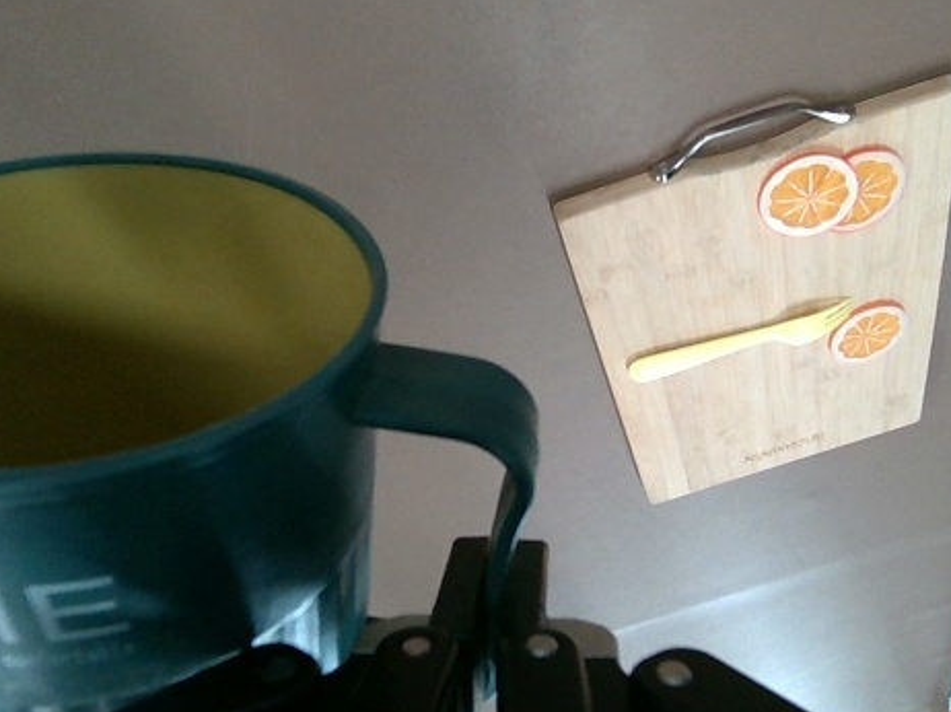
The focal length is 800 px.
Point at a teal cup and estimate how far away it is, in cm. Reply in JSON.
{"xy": [141, 377], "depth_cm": 15.7}
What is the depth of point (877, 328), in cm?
56.6
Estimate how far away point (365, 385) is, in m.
0.12
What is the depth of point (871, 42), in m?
0.43
